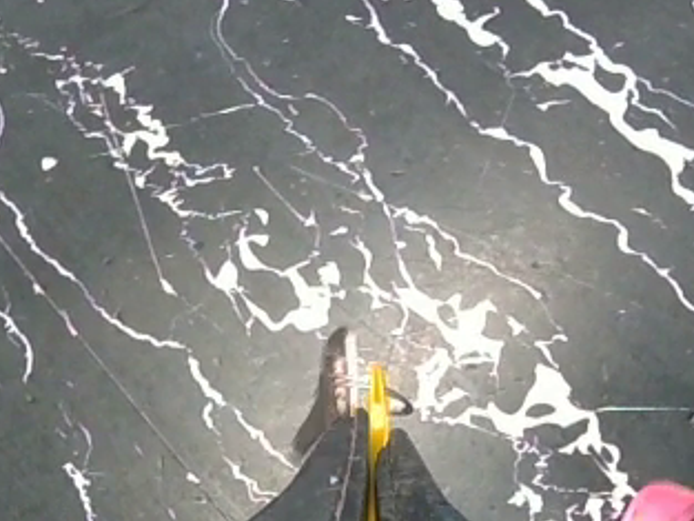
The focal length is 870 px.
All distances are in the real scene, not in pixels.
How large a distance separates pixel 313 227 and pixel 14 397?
0.11 m

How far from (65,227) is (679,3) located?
23.3 cm

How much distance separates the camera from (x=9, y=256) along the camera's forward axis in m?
0.29

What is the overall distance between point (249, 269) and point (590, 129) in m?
0.13

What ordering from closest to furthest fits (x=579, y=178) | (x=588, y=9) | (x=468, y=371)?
(x=468, y=371) < (x=579, y=178) < (x=588, y=9)

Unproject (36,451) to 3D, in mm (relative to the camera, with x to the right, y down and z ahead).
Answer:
(-97, 60, 273)

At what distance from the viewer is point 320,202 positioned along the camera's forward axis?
0.978 ft

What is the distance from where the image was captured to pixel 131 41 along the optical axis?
1.041 feet

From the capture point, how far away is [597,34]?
0.32 meters

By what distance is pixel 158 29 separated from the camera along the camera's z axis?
1.045 feet

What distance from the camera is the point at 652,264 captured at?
0.956 feet

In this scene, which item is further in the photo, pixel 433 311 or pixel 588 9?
pixel 588 9

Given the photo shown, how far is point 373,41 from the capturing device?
1.040 feet

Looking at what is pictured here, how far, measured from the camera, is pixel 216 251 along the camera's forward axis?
0.961 ft

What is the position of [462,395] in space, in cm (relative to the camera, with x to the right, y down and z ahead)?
(3.7, 4.4, 27.8)

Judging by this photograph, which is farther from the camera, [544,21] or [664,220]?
[544,21]

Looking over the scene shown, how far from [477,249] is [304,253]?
0.06 m

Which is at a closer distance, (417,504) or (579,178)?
(417,504)

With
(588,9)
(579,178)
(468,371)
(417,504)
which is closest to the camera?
(417,504)

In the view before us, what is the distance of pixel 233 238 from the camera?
29.4cm

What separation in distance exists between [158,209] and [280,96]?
0.06 metres

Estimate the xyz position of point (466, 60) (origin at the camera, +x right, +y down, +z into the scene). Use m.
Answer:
(0.043, -0.071, 0.315)

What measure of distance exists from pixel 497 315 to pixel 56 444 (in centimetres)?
14.7
